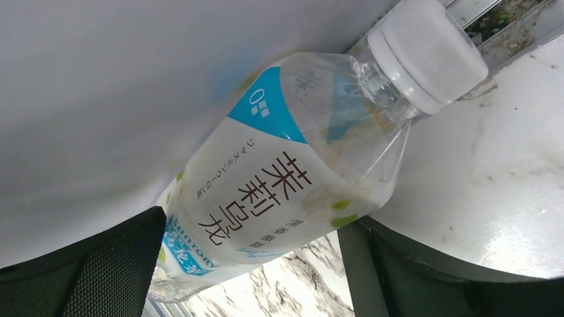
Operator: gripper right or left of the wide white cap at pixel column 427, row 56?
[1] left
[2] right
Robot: 1
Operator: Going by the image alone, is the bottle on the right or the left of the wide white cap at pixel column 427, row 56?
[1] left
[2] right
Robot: 1
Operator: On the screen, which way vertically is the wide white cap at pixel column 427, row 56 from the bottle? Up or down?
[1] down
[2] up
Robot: 2
